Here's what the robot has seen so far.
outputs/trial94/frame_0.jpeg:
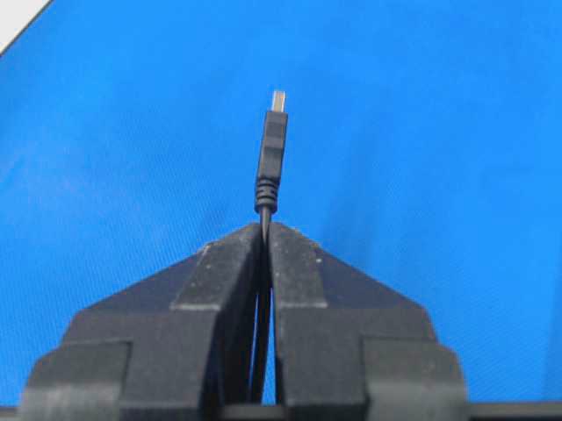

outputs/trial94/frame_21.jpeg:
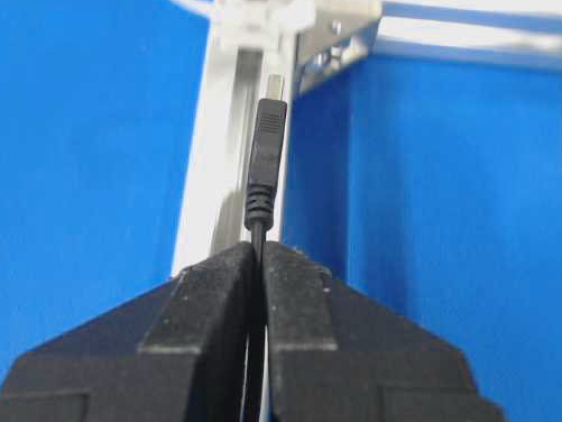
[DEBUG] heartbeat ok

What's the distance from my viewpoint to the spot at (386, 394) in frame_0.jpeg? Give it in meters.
0.067 m.
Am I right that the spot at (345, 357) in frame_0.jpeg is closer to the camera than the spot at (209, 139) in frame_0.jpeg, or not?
Yes.
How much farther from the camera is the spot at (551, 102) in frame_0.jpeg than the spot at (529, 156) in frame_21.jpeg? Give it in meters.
0.064 m.
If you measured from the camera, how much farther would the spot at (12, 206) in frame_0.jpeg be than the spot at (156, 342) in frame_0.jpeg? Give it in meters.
0.189 m.
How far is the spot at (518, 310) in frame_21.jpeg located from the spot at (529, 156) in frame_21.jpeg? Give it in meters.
0.055 m.
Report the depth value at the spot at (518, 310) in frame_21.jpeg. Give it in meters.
0.207 m.
